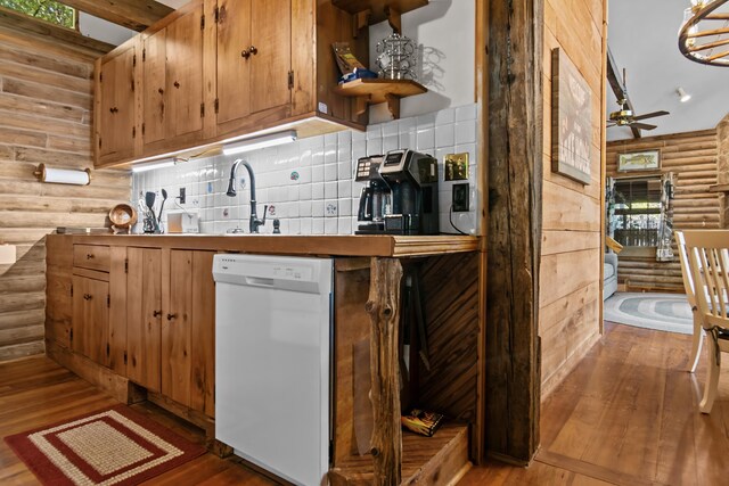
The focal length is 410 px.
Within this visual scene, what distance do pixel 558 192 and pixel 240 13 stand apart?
2103mm

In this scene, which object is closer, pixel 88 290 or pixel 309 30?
pixel 309 30

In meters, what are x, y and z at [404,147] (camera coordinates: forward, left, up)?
(2.02, -0.20, 0.47)

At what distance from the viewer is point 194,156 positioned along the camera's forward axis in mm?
3049

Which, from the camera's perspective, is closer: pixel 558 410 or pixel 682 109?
pixel 558 410

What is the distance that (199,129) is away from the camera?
2.55m

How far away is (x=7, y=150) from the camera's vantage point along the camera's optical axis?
10.1 feet

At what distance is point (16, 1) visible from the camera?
301 cm

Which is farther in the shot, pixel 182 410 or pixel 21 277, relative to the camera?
pixel 21 277

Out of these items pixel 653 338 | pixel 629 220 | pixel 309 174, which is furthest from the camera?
pixel 629 220

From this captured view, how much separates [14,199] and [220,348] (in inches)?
103

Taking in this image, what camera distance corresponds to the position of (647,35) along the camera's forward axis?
5.37 meters

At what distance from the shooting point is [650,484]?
1.56m

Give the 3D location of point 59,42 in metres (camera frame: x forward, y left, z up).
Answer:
(3.21, 2.37, 1.56)

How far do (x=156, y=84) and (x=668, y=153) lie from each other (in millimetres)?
8447

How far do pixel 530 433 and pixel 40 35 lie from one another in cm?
415

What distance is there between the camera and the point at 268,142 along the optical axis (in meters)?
2.38

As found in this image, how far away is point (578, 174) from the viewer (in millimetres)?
2771

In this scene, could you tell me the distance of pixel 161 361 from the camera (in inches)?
81.4

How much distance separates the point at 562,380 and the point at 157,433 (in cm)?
235

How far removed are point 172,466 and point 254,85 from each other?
6.07ft

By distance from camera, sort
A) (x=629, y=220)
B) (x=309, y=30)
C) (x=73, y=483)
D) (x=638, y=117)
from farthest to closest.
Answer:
(x=629, y=220), (x=638, y=117), (x=309, y=30), (x=73, y=483)

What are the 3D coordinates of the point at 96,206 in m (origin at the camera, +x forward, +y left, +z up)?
(3.56, 2.31, 0.31)
